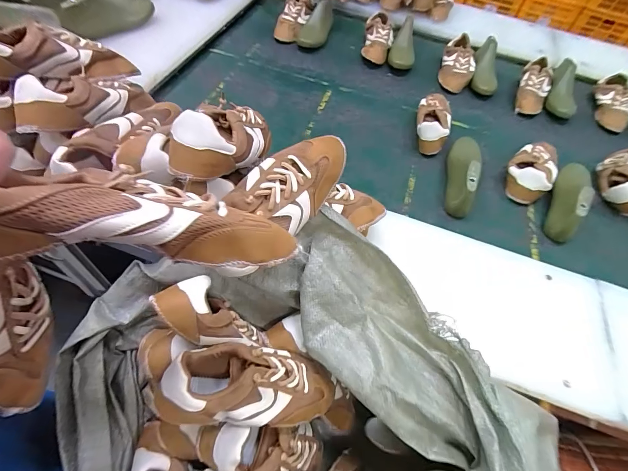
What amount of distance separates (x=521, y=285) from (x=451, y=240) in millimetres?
136

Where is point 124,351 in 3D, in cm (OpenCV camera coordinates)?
(-29.6, 18.2, 51.7)

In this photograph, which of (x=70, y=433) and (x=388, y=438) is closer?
(x=70, y=433)

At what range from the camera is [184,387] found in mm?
361

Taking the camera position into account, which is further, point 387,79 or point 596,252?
point 387,79

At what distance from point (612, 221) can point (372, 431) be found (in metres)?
0.718

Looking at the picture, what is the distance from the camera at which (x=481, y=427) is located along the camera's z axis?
398 millimetres

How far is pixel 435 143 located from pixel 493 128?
269 millimetres

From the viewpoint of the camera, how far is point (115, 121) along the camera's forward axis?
47.5cm

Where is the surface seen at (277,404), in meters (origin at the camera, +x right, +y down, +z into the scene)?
(-0.046, 0.212, 0.416)

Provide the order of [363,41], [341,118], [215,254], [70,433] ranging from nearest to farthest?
1. [215,254]
2. [70,433]
3. [341,118]
4. [363,41]

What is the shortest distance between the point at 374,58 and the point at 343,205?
722 mm

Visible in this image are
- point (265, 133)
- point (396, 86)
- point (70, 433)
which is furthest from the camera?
point (396, 86)

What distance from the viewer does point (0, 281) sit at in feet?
0.820

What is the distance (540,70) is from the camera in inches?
39.86

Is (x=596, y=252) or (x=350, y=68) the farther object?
(x=350, y=68)

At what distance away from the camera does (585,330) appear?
562 millimetres

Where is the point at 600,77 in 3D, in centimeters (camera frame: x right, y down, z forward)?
(92.2, -50.8, 109.5)

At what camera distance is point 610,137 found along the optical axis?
3.304 feet

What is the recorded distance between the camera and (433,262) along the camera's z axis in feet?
2.081

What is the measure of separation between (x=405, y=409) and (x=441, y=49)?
48.62 inches

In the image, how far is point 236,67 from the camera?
3.091 ft

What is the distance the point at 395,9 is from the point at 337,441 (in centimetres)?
128.7
